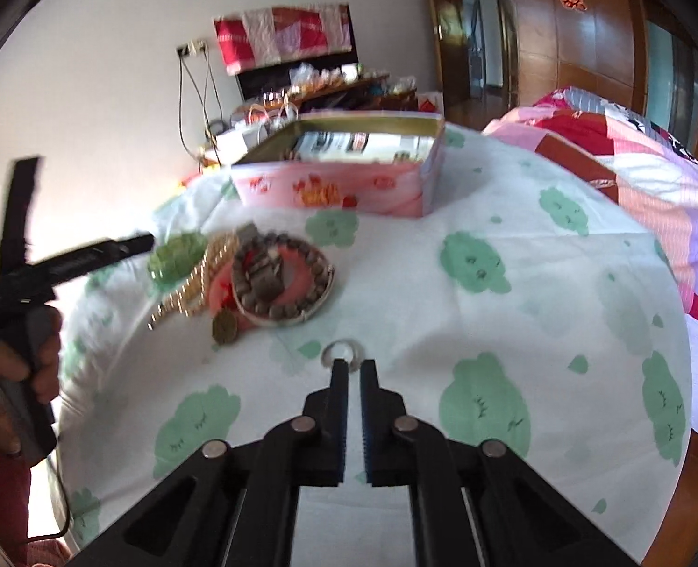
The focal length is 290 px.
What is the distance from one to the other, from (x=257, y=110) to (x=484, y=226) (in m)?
1.49

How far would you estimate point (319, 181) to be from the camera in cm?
23.2

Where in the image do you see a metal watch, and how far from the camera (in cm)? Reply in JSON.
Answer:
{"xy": [265, 274], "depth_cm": 16.9}

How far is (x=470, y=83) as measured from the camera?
2.80 m

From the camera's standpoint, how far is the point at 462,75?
255.3 centimetres

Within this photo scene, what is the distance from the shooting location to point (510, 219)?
20.2cm

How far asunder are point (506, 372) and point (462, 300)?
0.05 m

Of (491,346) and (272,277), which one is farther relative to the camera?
(272,277)

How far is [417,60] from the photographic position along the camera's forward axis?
6.685 ft

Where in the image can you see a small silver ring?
(343, 349)

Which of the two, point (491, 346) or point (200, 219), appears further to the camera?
point (200, 219)

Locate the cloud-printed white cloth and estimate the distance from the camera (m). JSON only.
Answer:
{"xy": [452, 200], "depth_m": 0.234}

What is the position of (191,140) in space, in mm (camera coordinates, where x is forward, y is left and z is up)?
(1191, 818, 757)

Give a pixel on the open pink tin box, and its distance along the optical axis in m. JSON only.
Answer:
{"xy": [339, 188], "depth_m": 0.230}

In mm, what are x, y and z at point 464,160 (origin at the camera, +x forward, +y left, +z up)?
(281, -129, 139)

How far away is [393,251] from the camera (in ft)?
0.66

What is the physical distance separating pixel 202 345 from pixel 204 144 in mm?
1497

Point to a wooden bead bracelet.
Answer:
[306,256]

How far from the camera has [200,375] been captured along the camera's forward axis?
15.0cm

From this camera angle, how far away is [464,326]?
146 millimetres

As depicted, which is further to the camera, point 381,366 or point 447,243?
point 447,243

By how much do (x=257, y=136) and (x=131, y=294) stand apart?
1.03 m
